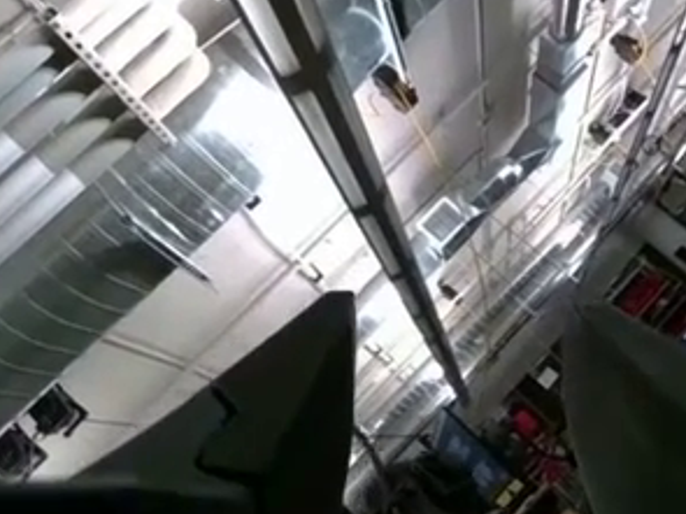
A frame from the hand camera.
1. Who's farther from the camera here, the spot at pixel [52, 408] or the spot at pixel [182, 59]?
the spot at pixel [52, 408]
2. How far is the spot at pixel [531, 491] from where the picture was taken? (Unit: m)
3.24m
3. What's the depth to the spot at pixel [663, 8]? (Unit: m)
5.33m
4. quick q: the spot at pixel [36, 177] under 3.9m from the cam?
yes
5. Quick check: how far is the spot at pixel [182, 59] from the spot at pixel [52, 408]? (Unit: m)
2.18m
